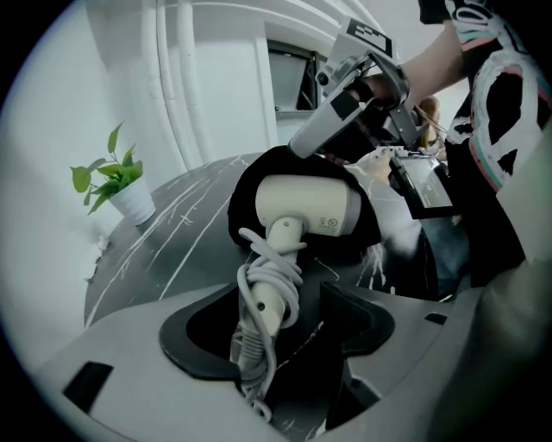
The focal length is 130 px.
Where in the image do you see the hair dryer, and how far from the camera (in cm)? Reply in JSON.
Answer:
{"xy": [310, 208], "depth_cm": 12.0}

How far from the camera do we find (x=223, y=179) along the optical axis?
36.0cm

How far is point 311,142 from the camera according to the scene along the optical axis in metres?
0.11

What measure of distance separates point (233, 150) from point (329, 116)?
3.200 ft

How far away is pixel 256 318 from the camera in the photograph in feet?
0.22

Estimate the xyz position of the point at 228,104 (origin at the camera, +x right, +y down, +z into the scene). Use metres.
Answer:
(-0.334, -0.798, 0.681)

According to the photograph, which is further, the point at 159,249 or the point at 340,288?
the point at 159,249

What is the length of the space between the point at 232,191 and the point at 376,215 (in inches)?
11.77

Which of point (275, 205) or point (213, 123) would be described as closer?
point (275, 205)

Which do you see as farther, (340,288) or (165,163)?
(165,163)

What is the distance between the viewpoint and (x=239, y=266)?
5.87 inches

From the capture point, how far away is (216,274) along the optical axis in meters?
0.14

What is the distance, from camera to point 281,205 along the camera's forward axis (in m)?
0.12

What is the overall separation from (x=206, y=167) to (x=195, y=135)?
28.7 centimetres

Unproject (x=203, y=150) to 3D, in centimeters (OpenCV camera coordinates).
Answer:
(-42.9, -40.3, 63.5)

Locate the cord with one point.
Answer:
(269,274)

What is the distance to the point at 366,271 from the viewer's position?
0.413 feet

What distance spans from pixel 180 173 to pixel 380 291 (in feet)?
2.94

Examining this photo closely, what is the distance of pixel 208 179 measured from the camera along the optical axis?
37.6cm
